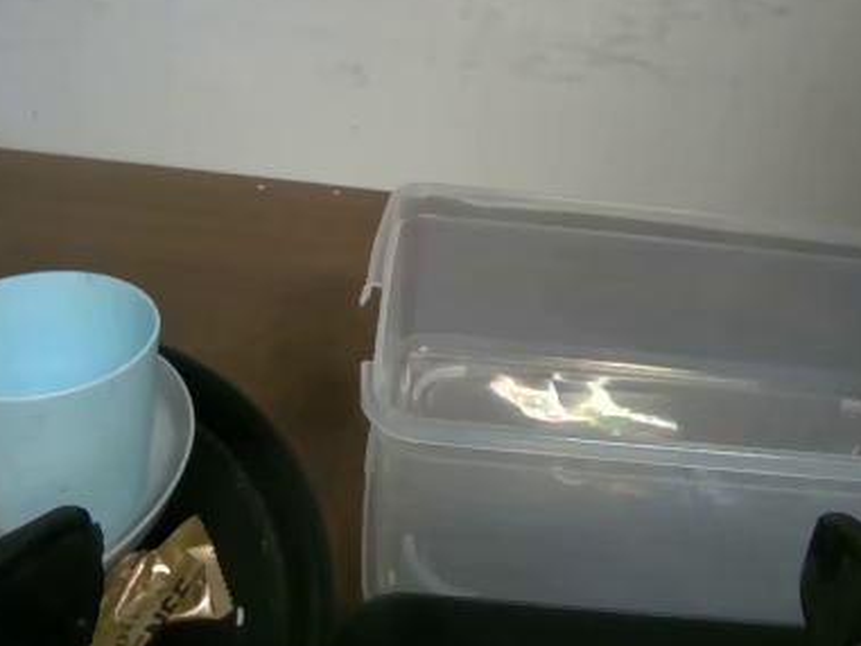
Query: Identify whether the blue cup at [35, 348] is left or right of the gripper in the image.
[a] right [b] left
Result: b
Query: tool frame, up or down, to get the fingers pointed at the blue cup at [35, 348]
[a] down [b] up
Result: a
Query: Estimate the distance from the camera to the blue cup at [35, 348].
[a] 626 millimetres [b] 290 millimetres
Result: b
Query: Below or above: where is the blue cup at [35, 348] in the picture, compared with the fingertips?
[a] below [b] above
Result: b
